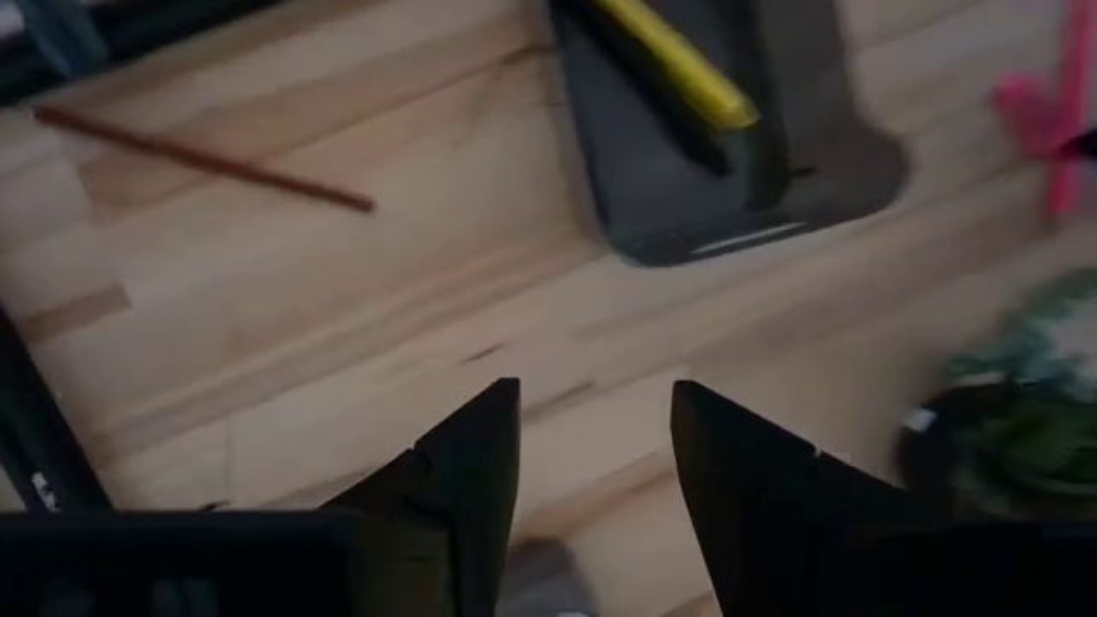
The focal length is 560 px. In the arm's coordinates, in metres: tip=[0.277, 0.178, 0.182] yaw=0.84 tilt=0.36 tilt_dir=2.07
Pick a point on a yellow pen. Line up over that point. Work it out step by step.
Yellow pen: pixel (676, 62)
Going straight down, the gripper lands at: (528, 346)
Gap right in the picture ≈ 0.075 m
Gap up in the picture ≈ 0.147 m
Picture right, in the arm's axes = (cos(yaw), sin(yaw)) = (cos(0.84), sin(0.84)) = (0.667, 0.745)
Picture up, in the arm's axes = (-sin(yaw), cos(yaw)) = (-0.745, 0.667)
Move = gap right × picture right + gap up × picture up = 0.075 × (0.667, 0.745) + 0.147 × (-0.745, 0.667) = (-0.059, 0.154) m
New position = tip + move = (0.277, 0.178) + (-0.059, 0.154) = (0.218, 0.332) m
Distance to move = √((-0.059)² + 0.154²) = 0.165 m
Lined up before the move (within 0.02 m)? 0.165 ≥ 0.02, so no
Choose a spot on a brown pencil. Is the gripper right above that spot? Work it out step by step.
Brown pencil: pixel (203, 158)
Going straight down, the gripper lands at: (528, 346)
Gap right in the picture ≈ -0.164 m
Gap up in the picture ≈ 0.096 m
Picture right, in the arm's axes = (cos(yaw), sin(yaw)) = (cos(0.84), sin(0.84)) = (0.667, 0.745)
Picture up, in the arm's axes = (-sin(yaw), cos(yaw)) = (-0.745, 0.667)
Move = gap right × picture right + gap up × picture up = -0.164 × (0.667, 0.745) + 0.096 × (-0.745, 0.667) = (-0.181, -0.058) m
New position = tip + move = (0.277, 0.178) + (-0.181, -0.058) = (0.096, 0.120) m
Distance to move = √((-0.181)² + (-0.058)²) = 0.190 m
Lined up (within 0.02 m)? 0.190 ≥ 0.02, so no
